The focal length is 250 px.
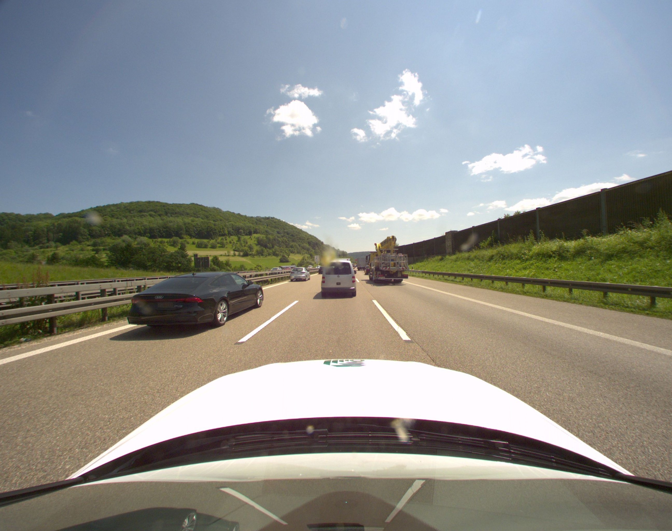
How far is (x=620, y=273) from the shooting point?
11204 millimetres

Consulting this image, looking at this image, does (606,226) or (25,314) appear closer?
(25,314)

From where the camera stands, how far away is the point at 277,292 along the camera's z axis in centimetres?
1499

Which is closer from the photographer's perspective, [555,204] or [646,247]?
[646,247]

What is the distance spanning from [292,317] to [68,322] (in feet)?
20.5

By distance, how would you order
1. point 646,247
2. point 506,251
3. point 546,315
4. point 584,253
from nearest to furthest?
point 546,315 < point 646,247 < point 584,253 < point 506,251

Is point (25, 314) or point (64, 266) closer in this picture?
point (25, 314)

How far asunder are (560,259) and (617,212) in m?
3.89

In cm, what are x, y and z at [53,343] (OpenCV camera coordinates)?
(-604, 164, 528)

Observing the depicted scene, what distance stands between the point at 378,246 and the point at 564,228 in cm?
1415

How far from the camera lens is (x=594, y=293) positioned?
9.15 m

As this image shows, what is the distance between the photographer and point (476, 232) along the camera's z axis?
2966 cm

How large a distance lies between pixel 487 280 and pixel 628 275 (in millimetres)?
6160

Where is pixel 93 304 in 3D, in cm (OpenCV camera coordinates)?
(-698, 113, 710)

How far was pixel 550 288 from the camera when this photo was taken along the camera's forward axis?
1138 centimetres

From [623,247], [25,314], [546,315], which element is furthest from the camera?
[623,247]

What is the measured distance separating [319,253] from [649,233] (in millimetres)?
57285

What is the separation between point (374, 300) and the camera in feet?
36.0

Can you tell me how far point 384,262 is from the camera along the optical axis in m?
19.8

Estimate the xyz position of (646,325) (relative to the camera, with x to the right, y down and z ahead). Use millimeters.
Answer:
(7089, 1397, 5821)

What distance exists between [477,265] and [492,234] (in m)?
4.20

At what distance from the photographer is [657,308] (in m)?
6.97

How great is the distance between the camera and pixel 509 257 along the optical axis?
20660 mm
